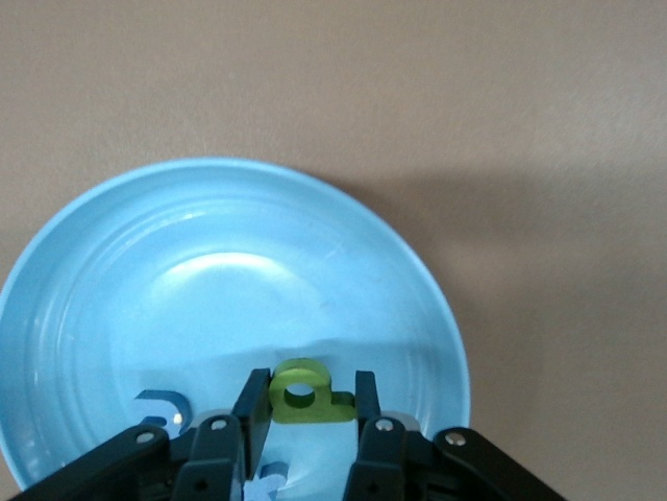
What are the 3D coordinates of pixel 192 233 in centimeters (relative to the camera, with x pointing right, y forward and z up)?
(-6.2, 17.4, 0.9)

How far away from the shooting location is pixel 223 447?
105mm

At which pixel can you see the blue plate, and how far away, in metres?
[207, 304], 0.181 metres

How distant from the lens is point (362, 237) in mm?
162

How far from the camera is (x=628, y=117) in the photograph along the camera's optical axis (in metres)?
0.165

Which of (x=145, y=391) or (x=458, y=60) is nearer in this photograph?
(x=458, y=60)

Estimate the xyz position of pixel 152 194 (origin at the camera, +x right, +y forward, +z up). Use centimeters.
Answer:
(-7.4, 16.2, 2.4)

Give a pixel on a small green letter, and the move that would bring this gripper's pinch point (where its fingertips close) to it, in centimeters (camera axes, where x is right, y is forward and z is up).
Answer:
(305, 395), offset (-0.2, -0.8, 0.8)

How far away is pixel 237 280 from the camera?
0.585ft

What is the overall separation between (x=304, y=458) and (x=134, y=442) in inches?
4.05

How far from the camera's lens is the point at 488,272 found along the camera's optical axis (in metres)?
0.178

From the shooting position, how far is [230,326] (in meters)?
0.182

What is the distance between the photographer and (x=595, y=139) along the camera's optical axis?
16.7 centimetres

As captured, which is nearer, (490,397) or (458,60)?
(458,60)

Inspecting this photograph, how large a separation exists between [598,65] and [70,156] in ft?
0.750

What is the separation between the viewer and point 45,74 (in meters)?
0.174

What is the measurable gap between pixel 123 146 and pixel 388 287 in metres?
0.131

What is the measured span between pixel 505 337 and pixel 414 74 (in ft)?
0.398
